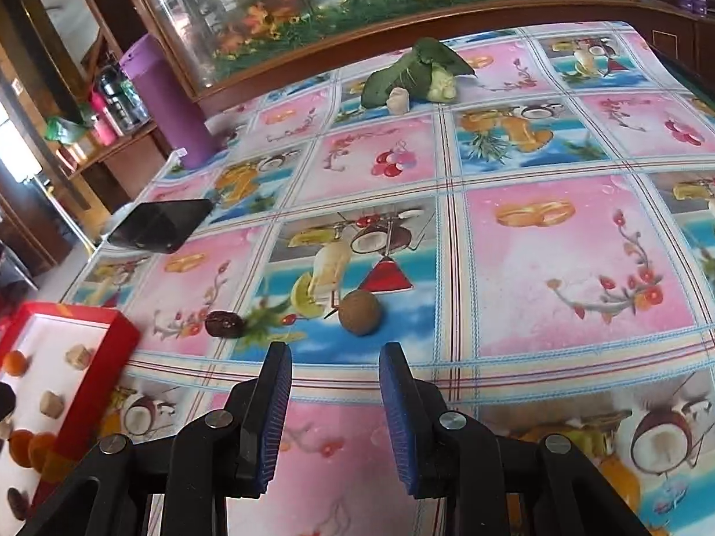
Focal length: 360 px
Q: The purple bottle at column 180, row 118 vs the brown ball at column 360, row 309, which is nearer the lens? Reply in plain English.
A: Between the purple bottle at column 180, row 118 and the brown ball at column 360, row 309, the one closer to the camera is the brown ball.
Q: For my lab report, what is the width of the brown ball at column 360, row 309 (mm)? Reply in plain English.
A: A gripper closing on the brown ball at column 360, row 309 needs an opening of about 22 mm.
